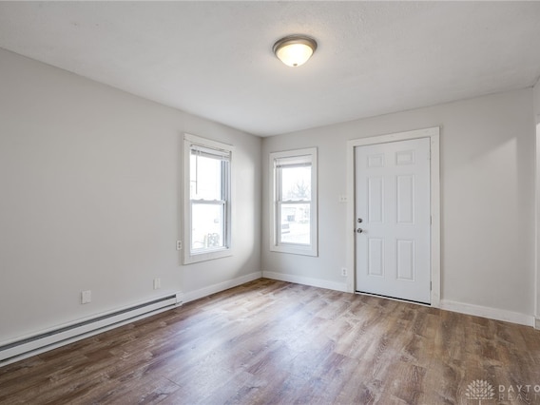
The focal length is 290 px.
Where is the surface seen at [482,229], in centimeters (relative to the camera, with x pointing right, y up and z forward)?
(248, -32, 339)

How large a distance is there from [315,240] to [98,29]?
148 inches

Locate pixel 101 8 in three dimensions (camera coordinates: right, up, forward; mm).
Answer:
(-1107, 1274, 1878)

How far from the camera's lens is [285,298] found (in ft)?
13.1

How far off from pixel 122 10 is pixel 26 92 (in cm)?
133

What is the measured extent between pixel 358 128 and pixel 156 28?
10.0 feet

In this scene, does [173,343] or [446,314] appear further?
[446,314]

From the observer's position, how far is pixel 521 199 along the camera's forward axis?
3.19 meters

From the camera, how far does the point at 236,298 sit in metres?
4.01

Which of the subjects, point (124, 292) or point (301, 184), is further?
point (301, 184)

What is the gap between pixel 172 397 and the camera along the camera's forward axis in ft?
6.37

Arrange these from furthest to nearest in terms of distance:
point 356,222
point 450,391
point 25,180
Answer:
point 356,222
point 25,180
point 450,391

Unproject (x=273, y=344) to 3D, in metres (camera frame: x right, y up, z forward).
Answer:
(0.03, -1.33, 2.70)

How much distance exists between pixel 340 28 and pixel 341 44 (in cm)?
21

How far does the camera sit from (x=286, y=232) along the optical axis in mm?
5074

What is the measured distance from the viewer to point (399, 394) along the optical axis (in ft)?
6.52

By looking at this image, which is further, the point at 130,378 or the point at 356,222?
the point at 356,222

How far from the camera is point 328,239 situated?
456 cm

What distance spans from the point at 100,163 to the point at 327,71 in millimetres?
2489

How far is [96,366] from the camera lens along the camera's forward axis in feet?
7.61

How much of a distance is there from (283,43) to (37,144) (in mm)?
2325

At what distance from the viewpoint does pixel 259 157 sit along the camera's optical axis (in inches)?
207

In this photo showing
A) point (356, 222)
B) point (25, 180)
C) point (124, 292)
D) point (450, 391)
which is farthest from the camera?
point (356, 222)
